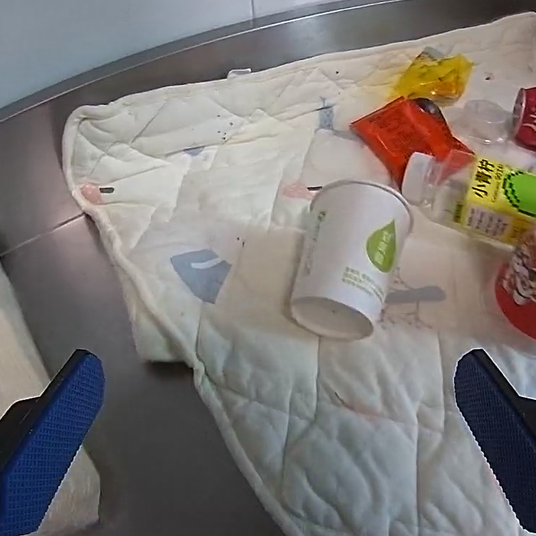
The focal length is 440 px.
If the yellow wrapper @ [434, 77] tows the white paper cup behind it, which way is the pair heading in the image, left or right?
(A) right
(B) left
(A)
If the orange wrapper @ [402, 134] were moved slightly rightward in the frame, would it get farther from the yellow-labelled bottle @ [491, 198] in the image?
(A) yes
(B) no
(B)
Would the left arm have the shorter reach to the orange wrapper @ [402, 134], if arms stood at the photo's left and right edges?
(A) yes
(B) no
(B)
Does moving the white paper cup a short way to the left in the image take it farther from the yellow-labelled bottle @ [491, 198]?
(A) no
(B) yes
(B)
